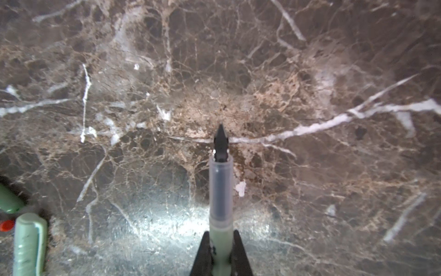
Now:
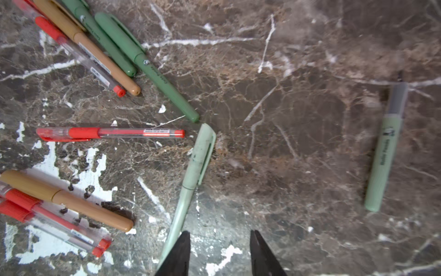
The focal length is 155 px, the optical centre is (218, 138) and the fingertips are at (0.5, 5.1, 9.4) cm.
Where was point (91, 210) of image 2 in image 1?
out of view
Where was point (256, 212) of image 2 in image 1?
out of view
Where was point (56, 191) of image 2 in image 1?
out of view
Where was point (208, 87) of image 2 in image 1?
[28, 165]
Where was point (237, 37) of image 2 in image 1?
[49, 100]
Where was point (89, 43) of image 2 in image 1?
out of view
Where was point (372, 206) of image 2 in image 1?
out of view
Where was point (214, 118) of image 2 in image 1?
[44, 201]
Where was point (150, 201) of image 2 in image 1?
out of view
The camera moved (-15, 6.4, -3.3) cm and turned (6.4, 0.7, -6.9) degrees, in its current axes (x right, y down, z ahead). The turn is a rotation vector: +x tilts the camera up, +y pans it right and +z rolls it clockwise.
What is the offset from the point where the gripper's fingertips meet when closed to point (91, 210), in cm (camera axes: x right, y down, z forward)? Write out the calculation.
Match in image 1: out of view, so can't triangulate
Depth ≈ 15.1 cm
Right of the camera ≈ -12.4 cm
Down from the camera ≈ 6.6 cm
Offset = (right, down, depth) − fingertips = (-12.4, 6.6, 15.1) − (0.5, 5.1, 9.4) = (-12.9, 1.5, 5.7) cm
Between the fingers? no
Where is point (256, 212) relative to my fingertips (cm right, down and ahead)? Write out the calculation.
Match in image 1: out of view, so can't triangulate
Depth ≈ 15.1 cm
Right of the camera ≈ 3.7 cm
Down from the camera ≈ 6.7 cm
Offset = (right, down, depth) − fingertips = (3.7, 6.7, 15.1) − (0.5, 5.1, 9.4) = (3.2, 1.6, 5.7) cm
Between the fingers? no
